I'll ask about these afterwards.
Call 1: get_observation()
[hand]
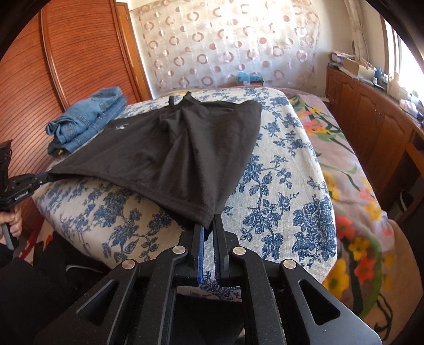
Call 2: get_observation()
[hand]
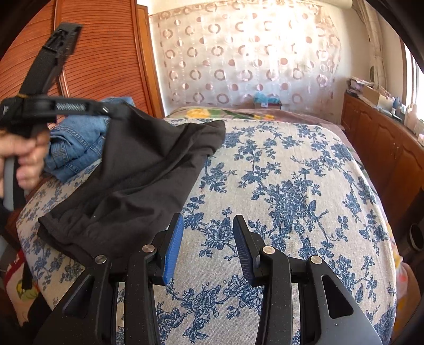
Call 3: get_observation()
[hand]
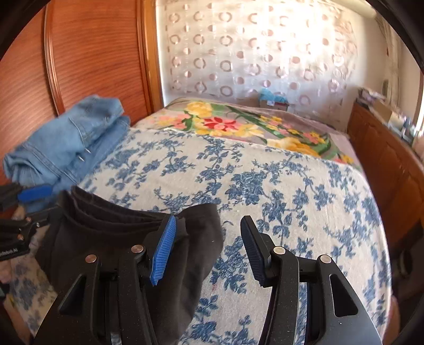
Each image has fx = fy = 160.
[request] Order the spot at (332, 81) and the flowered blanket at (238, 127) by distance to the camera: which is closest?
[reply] the flowered blanket at (238, 127)
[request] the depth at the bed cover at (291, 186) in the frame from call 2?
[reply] 0.187 m
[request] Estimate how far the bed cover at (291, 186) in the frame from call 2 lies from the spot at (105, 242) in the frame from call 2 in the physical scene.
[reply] 0.218 m
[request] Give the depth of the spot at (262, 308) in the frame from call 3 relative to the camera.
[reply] 0.105 m
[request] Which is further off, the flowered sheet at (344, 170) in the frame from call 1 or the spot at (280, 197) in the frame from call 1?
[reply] the flowered sheet at (344, 170) in the frame from call 1
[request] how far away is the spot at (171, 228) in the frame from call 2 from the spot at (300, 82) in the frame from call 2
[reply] 2.062 m
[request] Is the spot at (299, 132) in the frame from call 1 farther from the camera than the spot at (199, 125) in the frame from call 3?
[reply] no
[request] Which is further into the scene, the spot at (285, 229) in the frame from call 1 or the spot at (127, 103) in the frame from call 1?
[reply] the spot at (127, 103) in the frame from call 1
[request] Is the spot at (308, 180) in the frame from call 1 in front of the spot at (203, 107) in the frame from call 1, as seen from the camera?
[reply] yes
